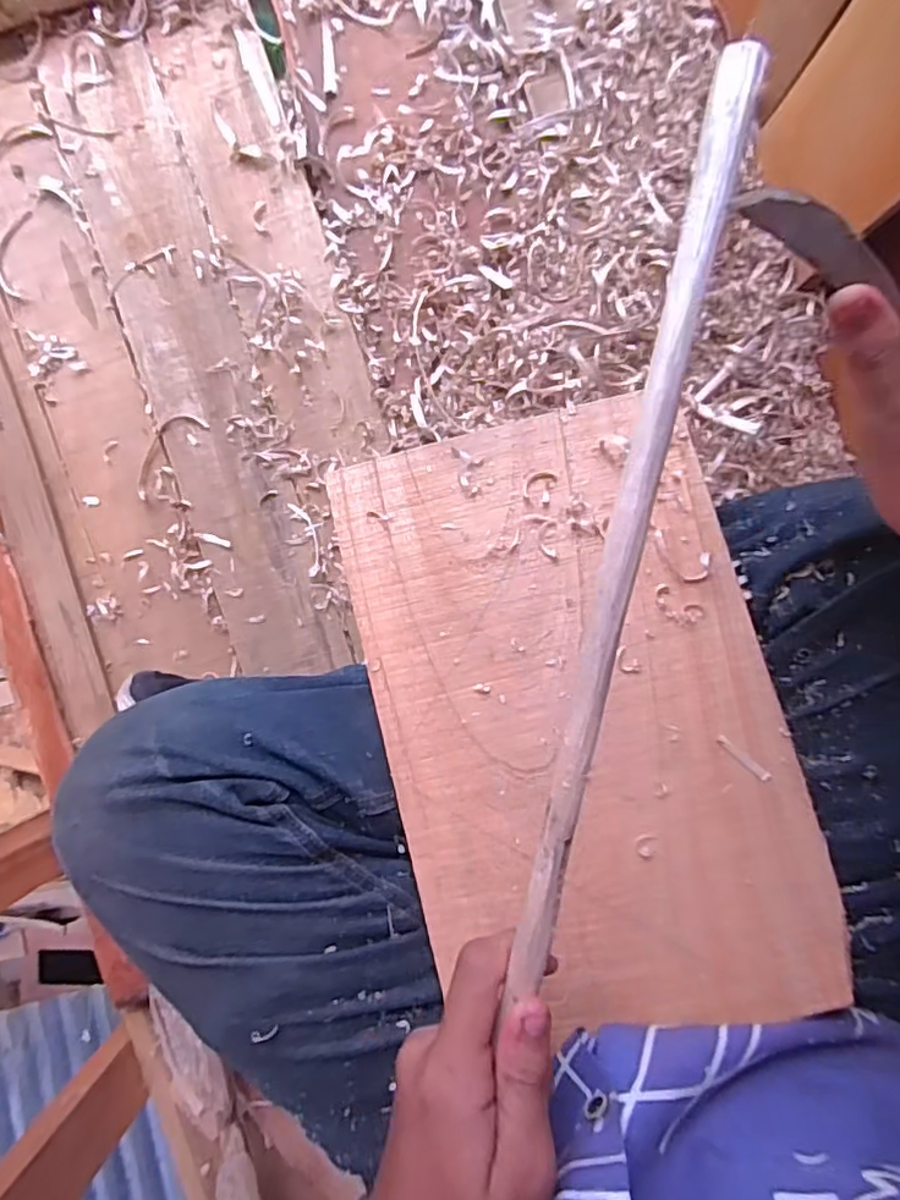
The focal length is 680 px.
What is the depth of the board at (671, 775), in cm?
35.7
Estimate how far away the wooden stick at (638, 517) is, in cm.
23.7
